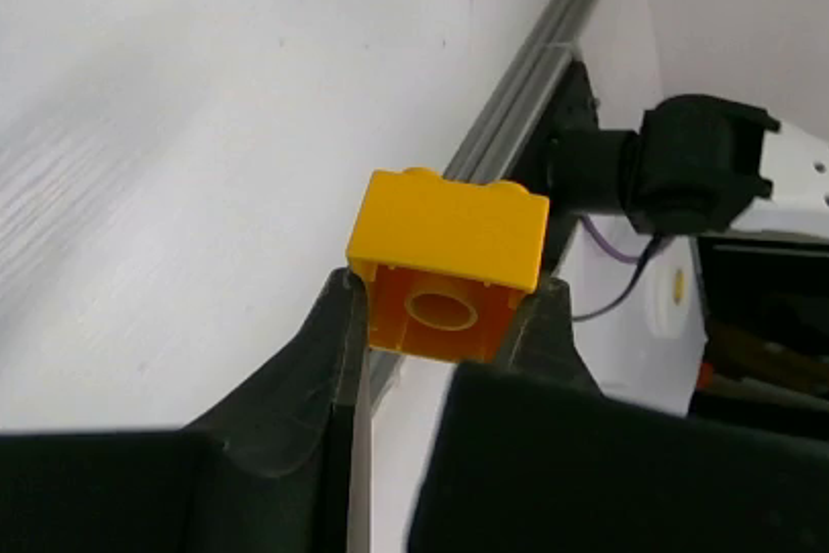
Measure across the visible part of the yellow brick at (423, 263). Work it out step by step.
Real size ≈ 3.1 cm
Edges: (346, 251), (537, 281)
Size in the image = √((537 − 346)² + (281 − 251)²) = 193 px
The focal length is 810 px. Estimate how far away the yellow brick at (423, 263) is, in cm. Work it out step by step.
Distance from the camera = focal length × real size ÷ size in the image = 810 × 3.1 ÷ 193 = 13.0 cm
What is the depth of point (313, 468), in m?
0.06
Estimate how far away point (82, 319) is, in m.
0.27
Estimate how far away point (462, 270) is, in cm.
12.9
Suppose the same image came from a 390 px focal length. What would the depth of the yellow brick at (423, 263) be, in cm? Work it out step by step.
Distance from the camera = focal length × real size ÷ size in the image = 390 × 3.1 ÷ 193 = 6.3 cm
